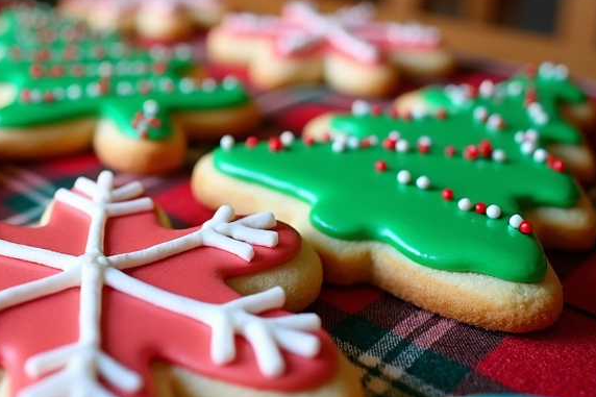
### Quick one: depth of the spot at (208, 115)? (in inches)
That's 12.3 in.

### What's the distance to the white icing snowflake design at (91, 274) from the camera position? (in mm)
That's 226 mm.

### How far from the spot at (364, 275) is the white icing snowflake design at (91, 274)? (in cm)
Approximately 6.2 cm.

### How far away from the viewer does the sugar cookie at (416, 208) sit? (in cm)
The camera is 25.4 cm from the sugar cookie at (416, 208).

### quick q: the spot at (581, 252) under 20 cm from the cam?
No.

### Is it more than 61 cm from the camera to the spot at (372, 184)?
No.

